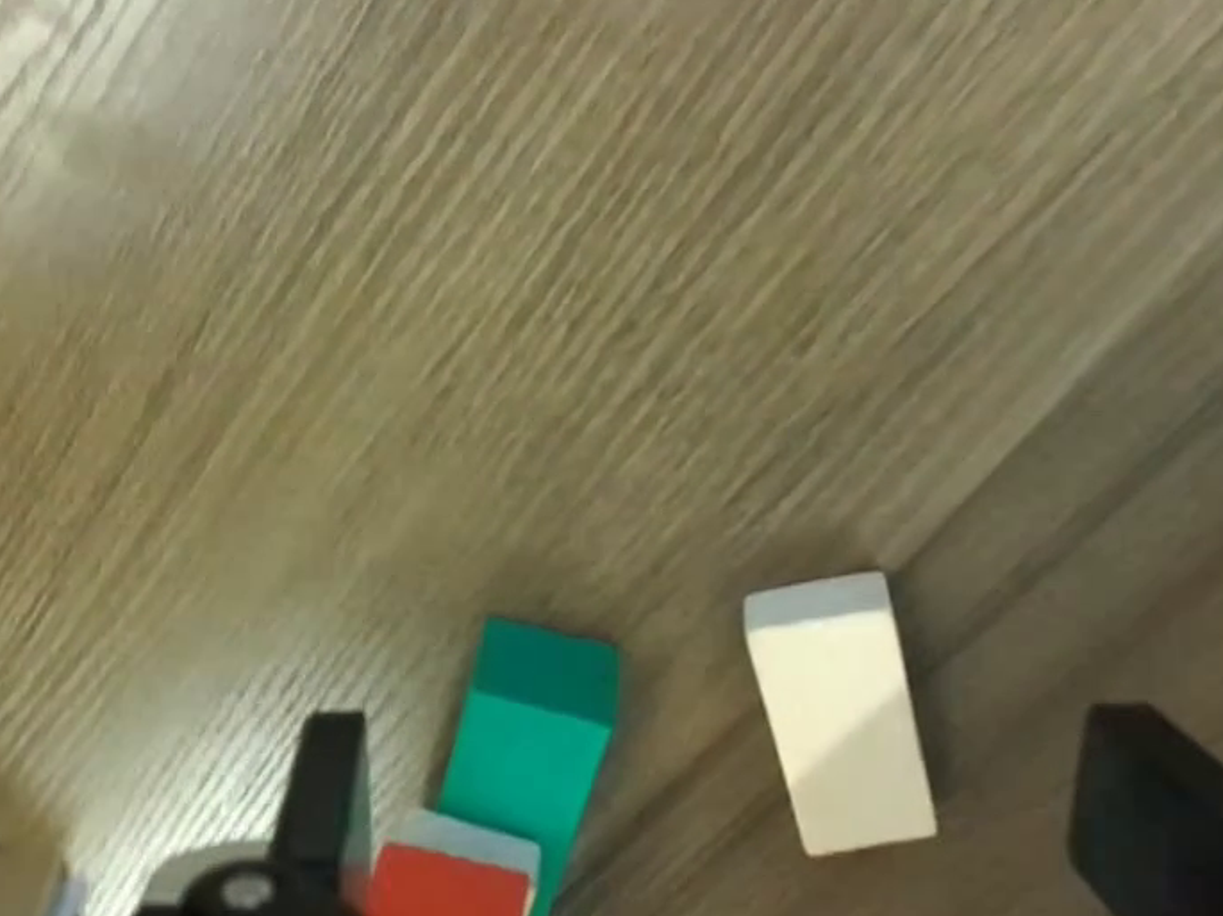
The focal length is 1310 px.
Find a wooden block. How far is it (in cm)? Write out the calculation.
Position in the image: (847, 729)
Opposite edges: (771, 730), (910, 701)
Size in the image = √((910 - 771)² + (730 - 701)²) = 142 px
Actual size ≈ 2.9 cm
Depth = focal length · actual size / size in the image = 1310 · 2.9 / 142 = 26.8 cm
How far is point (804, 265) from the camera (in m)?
0.239
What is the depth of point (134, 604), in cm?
29.4
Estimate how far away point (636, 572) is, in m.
0.276
